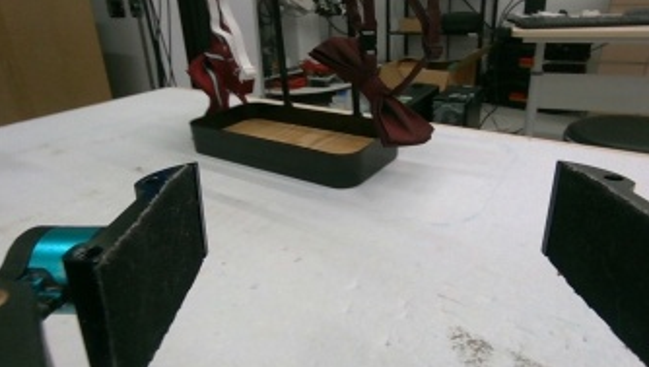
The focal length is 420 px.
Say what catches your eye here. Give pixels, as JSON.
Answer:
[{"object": "plain bow tie", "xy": [375, 82]}]

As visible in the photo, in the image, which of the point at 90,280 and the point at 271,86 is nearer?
the point at 90,280

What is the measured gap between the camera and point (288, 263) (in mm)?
253

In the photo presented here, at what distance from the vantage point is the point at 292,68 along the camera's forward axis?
3.125 meters

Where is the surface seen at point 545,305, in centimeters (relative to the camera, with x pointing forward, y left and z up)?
(20.8, -10.9, -6.0)

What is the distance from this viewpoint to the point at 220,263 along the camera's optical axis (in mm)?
256

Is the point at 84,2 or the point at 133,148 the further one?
the point at 84,2

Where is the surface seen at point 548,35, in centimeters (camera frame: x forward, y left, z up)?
(124.8, -68.0, 44.8)

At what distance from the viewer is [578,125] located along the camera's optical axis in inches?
44.37

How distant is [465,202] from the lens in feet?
1.009

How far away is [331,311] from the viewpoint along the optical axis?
0.701 ft

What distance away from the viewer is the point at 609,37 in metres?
1.197

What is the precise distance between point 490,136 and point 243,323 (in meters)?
0.329

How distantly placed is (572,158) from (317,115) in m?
0.245

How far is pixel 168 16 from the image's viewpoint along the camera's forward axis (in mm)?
1692

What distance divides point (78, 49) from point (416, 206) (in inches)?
79.61

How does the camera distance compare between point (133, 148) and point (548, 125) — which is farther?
point (548, 125)
